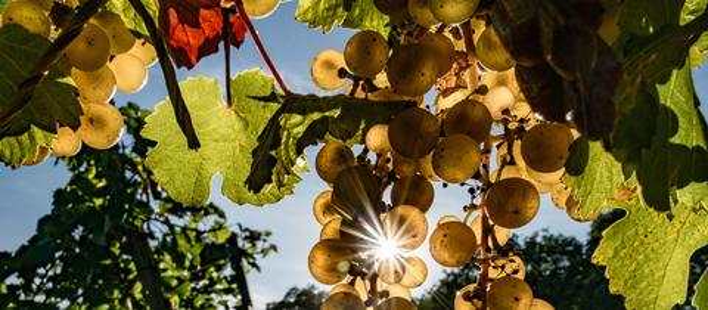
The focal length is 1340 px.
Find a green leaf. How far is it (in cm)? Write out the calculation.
Position in the image: (311, 130)
Edge pixels: (251, 166), (412, 102)
Size in the image = sqrt((412 - 251)^2 + (166 - 102)^2) = 173 px
True size ≈ 5.5 cm
Distance = focal length * true size / size in the image = 1340 * 5.5 / 173 = 42.6 cm
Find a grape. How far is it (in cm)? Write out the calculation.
Position in the image: (546, 146)
Edge pixels: (527, 163), (570, 130)
Size in the image = sqrt((570 - 527)^2 + (163 - 130)^2) = 54 px
True size ≈ 1.5 cm
Distance = focal length * true size / size in the image = 1340 * 1.5 / 54 = 37.2 cm
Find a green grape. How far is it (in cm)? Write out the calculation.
Position in the image: (512, 202)
Edge pixels: (487, 210), (537, 194)
Size in the image = sqrt((537 - 487)^2 + (210 - 194)^2) = 52 px
True size ≈ 1.5 cm
Distance = focal length * true size / size in the image = 1340 * 1.5 / 52 = 38.7 cm
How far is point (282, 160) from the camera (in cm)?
43.0
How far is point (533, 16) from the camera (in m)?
0.255
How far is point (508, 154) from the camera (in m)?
0.398
